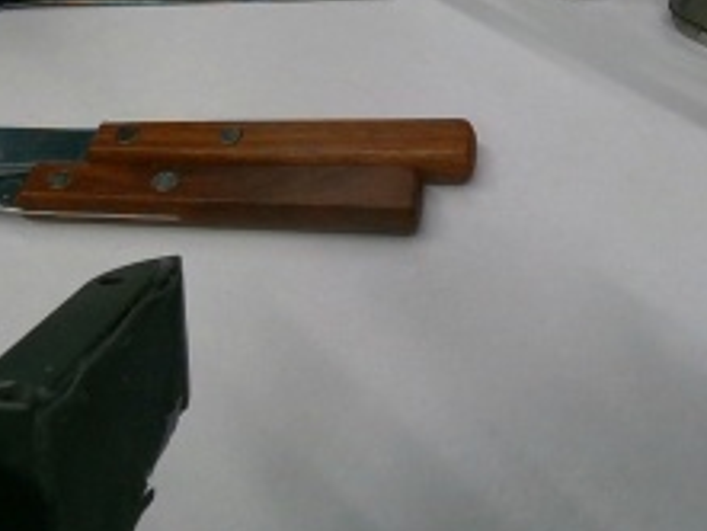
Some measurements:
Question: i need the depth for the knife handle located at <286, 148>
Answer in inches. No need to be exact. Tell me briefly.
Answer: Approximately 7 inches.

Question: i need the depth for the fork handle located at <219, 199>
Answer in inches. No need to be exact. Tell me briefly.
Answer: Approximately 7 inches.

Question: i need the depth for point <635, 372>
Answer in inches. No need to be exact. Tell me briefly.
Answer: Approximately 5 inches.

Question: i need the depth for point <299, 411>
Answer in inches. No need to be exact. Tell me briefly.
Answer: Approximately 6 inches.

Question: i need the depth for point <39, 203>
Answer in inches. No need to be exact. Tell me briefly.
Answer: Approximately 7 inches.

Question: i need the depth for point <23, 81>
Answer in inches. No need to be exact. Tell me briefly.
Answer: Approximately 8 inches.

